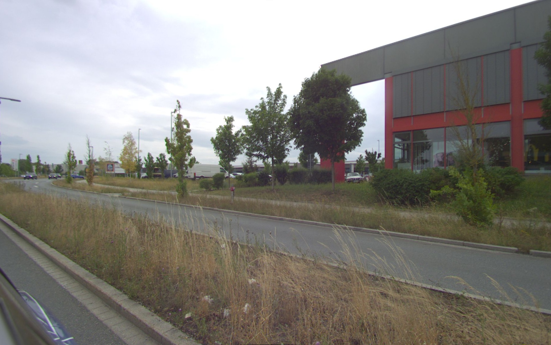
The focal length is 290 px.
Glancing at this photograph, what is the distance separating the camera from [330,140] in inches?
714

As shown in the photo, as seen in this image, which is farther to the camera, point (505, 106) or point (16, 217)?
point (505, 106)

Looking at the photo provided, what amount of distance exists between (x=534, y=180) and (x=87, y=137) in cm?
3620

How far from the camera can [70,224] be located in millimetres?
7211

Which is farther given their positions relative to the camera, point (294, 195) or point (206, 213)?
point (294, 195)

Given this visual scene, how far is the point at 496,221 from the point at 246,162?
1155 inches

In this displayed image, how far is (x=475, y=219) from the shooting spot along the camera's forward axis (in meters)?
7.95

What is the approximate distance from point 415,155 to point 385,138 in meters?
3.26

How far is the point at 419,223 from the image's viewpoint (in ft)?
27.1

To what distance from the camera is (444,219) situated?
9.80 meters

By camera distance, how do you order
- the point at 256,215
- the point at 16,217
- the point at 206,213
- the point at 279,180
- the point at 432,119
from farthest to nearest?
the point at 279,180, the point at 432,119, the point at 206,213, the point at 256,215, the point at 16,217

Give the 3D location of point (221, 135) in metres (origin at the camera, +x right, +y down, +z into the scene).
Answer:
(-4.35, -3.04, 24.88)

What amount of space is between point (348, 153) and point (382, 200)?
3551mm

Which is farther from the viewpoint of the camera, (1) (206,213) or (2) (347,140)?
(2) (347,140)

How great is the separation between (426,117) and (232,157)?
623 inches

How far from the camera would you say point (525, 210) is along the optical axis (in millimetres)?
11765

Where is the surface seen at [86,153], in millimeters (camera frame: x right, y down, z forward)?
(-19006, -1745, 29393)

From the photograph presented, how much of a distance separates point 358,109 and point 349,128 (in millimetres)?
1569

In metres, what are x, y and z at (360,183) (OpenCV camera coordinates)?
(6.70, 0.89, 21.48)

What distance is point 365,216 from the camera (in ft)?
31.7

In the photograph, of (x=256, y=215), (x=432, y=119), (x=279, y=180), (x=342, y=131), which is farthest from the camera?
(x=279, y=180)

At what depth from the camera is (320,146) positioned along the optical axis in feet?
59.4

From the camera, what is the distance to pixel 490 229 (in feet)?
26.2
